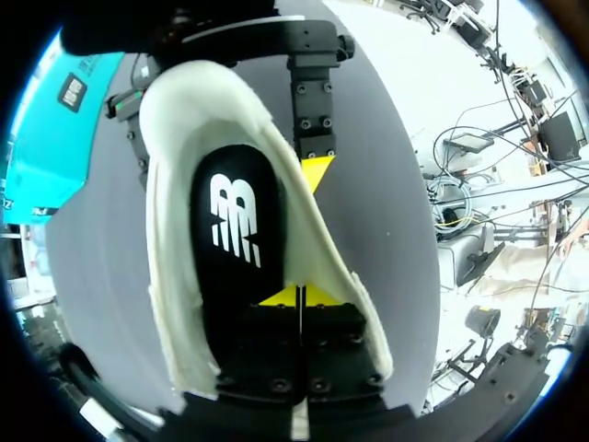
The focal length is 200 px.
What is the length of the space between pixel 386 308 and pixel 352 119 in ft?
0.621

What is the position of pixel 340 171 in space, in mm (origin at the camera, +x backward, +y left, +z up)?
(-164, -37, 39)

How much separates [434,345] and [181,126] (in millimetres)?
330

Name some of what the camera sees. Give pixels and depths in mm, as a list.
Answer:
- black insole (231,239): 118 mm

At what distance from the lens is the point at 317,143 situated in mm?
105

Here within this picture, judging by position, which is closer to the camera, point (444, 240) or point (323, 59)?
point (323, 59)

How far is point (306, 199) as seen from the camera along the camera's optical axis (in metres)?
0.091

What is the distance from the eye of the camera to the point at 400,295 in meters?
0.163

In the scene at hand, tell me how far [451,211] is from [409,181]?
0.896m

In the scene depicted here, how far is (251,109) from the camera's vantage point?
66 millimetres

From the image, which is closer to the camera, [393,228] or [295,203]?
[295,203]

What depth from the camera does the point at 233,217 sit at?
116 millimetres

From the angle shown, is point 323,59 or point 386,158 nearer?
point 323,59

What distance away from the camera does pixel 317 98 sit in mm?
91

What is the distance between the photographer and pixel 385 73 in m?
0.966

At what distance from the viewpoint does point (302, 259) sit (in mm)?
117

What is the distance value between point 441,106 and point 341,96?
1.551 meters

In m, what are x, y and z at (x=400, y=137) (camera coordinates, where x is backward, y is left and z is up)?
(-0.172, -0.108, 0.083)
